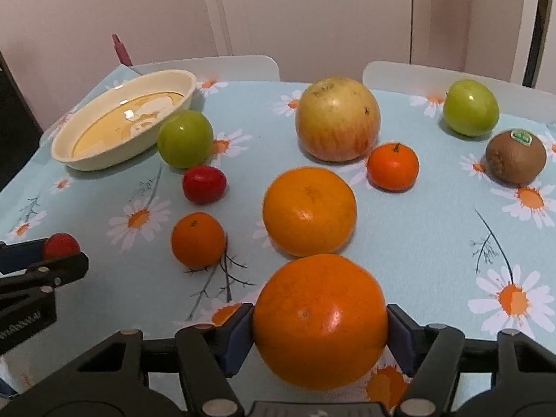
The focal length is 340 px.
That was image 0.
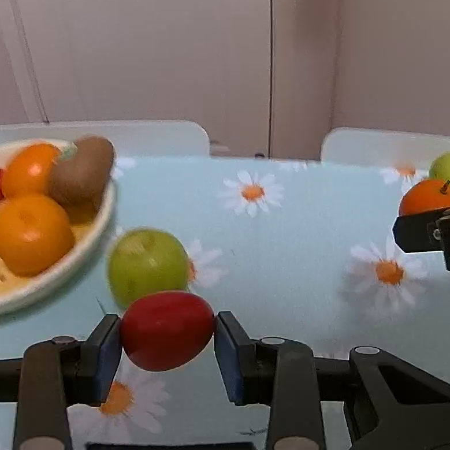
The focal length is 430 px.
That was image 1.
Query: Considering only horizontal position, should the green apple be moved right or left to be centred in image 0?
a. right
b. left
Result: b
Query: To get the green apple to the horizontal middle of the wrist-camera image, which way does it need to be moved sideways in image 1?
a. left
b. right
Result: b
